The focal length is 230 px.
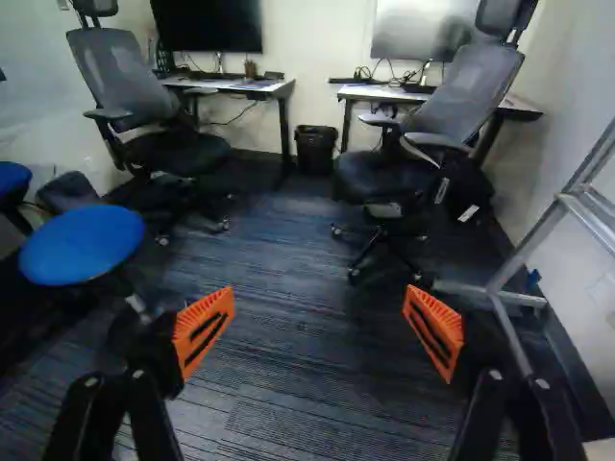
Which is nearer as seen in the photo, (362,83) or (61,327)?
(61,327)

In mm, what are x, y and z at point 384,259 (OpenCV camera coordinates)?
(425, 120, 1415)

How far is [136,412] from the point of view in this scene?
0.283ft

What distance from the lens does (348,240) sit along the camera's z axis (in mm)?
1535

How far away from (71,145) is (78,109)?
0.241 metres

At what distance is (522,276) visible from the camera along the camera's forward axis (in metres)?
1.292

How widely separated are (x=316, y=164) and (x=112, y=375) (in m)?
1.965

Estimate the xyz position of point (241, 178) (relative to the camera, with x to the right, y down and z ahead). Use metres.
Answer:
(-0.691, -0.579, 2.130)

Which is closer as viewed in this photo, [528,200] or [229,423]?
[229,423]

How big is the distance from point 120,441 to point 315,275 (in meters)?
0.991

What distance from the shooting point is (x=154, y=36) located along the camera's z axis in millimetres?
1823

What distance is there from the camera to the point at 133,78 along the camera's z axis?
1222mm

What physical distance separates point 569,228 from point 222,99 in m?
2.720

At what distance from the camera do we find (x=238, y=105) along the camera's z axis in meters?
2.199

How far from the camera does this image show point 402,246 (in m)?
1.484

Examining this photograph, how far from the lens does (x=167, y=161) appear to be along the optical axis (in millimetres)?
1206

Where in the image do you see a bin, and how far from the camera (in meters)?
(315, 147), 2.050 meters

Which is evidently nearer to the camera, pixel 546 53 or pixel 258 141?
pixel 546 53
